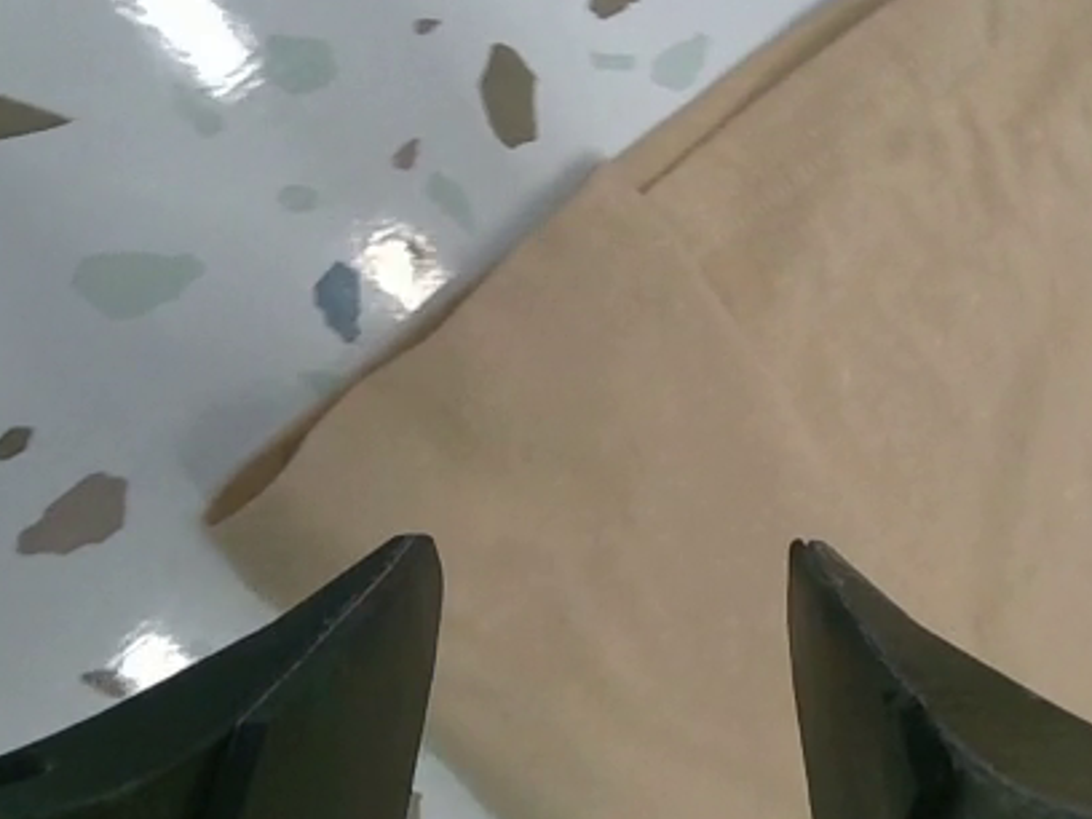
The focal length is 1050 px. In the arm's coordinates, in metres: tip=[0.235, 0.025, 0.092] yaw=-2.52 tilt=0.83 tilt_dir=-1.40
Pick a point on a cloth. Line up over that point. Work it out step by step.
Cloth: pixel (986, 295)
Spot straight below the gripper: (453, 459)
Offset right in the image ≈ 0.151 m
Offset up in the image ≈ 0.034 m
Image right, in the arm's axes = (cos(yaw), sin(yaw)) = (cos(-2.52), sin(-2.52)) = (-0.813, -0.582)
Image up, in the arm's axes = (-sin(yaw), cos(yaw)) = (0.582, -0.813)
Move = offset right · image right + offset up · image up = 0.151 · (-0.813, -0.582) + 0.034 · (0.582, -0.813) = (-0.103, -0.116) m
New position = tip + move = (0.235, 0.025) + (-0.103, -0.116) = (0.132, -0.091) m
Length of the move = √((-0.103)² + (-0.116)²) = 0.155 m
Lined up before moving (within 0.02 m)? 0.155 ≥ 0.02, so no
